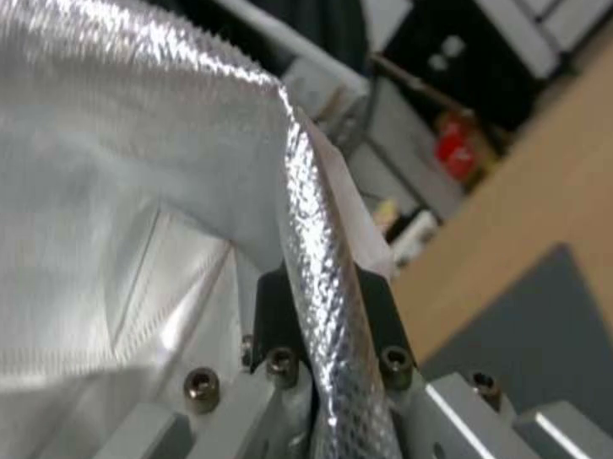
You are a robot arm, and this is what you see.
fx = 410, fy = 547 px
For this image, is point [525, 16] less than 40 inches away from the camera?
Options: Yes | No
No

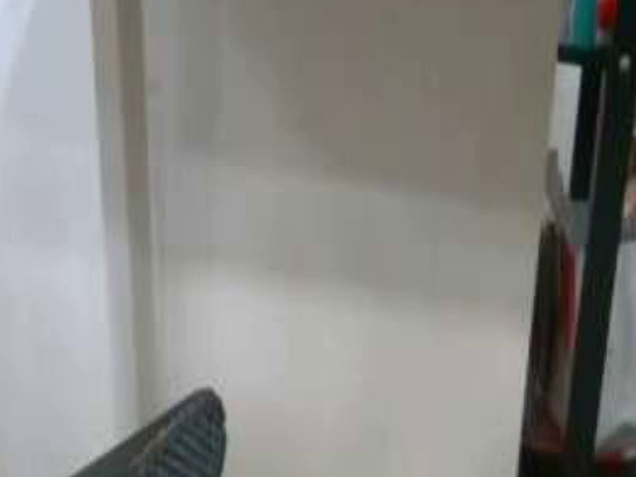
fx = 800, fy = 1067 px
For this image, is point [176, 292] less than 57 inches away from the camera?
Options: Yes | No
Yes

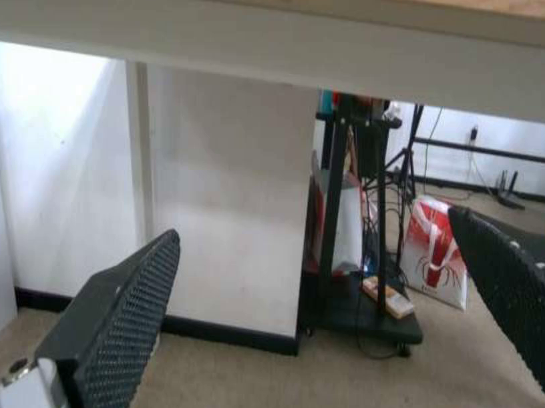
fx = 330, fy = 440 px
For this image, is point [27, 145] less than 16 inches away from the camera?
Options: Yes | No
No

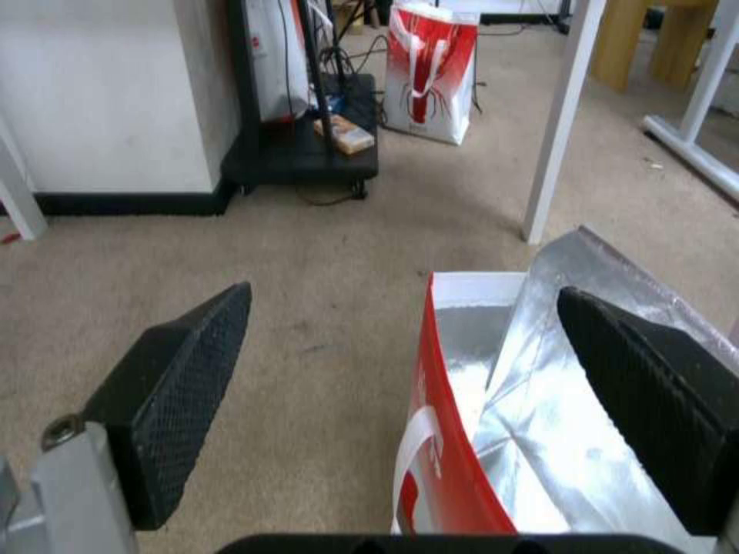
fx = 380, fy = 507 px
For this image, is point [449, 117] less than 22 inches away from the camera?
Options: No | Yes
No

